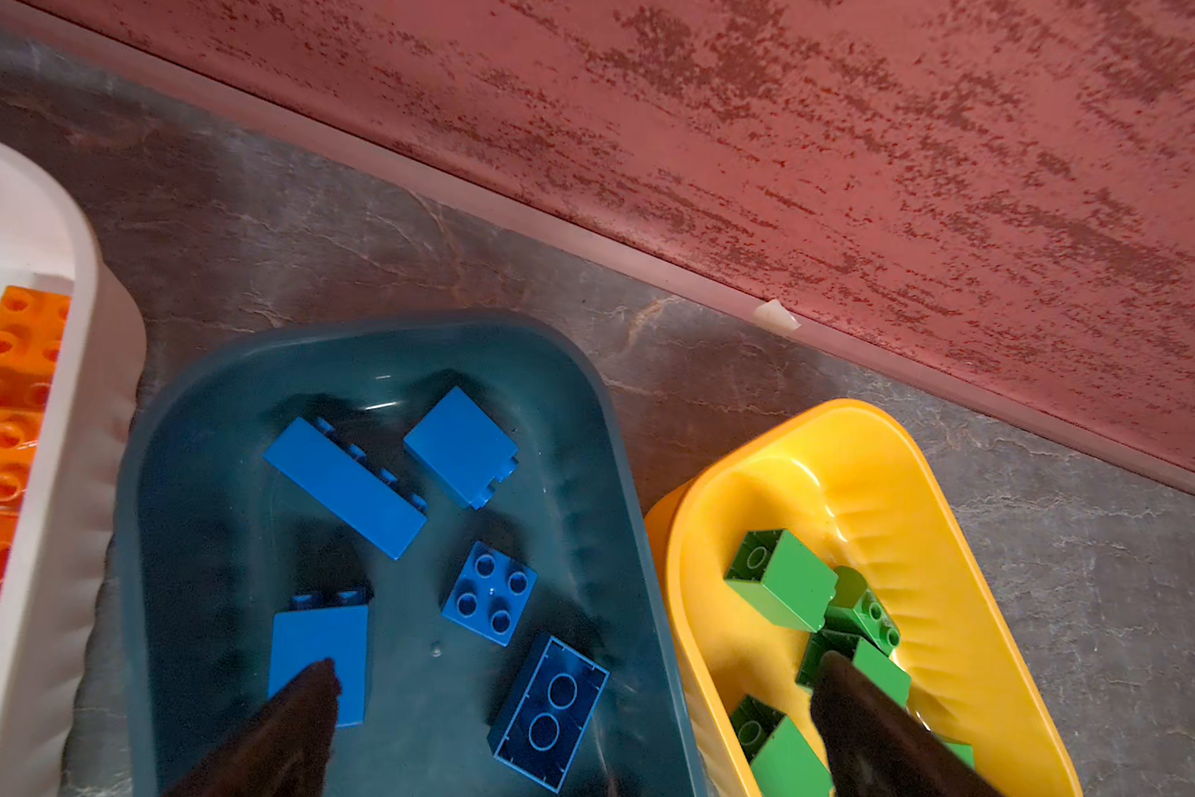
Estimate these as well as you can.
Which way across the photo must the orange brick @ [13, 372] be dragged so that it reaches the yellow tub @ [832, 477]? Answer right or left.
right
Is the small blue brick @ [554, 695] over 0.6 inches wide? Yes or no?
yes
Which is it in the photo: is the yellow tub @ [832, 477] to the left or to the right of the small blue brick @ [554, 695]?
right
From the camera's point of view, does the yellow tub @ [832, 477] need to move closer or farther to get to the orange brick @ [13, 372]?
closer
